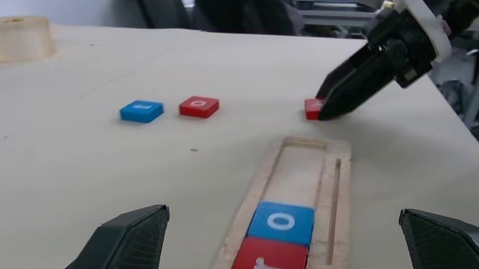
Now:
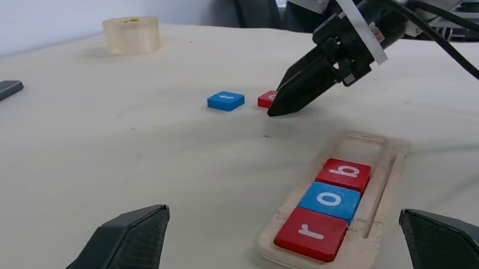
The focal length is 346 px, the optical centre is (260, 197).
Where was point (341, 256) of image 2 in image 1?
out of view
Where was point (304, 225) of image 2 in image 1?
[259, 260]
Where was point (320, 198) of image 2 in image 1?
[271, 221]
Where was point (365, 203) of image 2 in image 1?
[320, 221]
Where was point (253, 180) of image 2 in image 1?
[187, 206]
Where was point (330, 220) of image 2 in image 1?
[287, 248]
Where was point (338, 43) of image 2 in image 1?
moved
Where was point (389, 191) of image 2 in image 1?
[342, 202]
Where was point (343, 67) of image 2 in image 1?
moved
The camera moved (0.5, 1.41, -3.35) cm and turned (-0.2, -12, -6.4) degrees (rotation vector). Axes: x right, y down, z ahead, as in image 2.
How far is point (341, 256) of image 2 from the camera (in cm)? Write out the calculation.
Match in image 1: out of view, so can't triangulate
Estimated depth ~ 17.1 cm
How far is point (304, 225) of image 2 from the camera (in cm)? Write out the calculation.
Match in image 1: (259, 260)
Lens distortion: small
Without the rotation = (259, 260) rotated by (0.2, 12, 6.4) degrees = (325, 264)
Parallax in y = 264 - 225 = 39 px
Pixels from centre = 264 - 197 = 67 px
Depth = (focal length * move down - pixels from centre * move ahead) / parallax = (346 * 1.41 - 67 * (-3.35)) / 39 = (487.86 - (-224.45)) / 39 = 712.31 / 39 = 18.3 cm
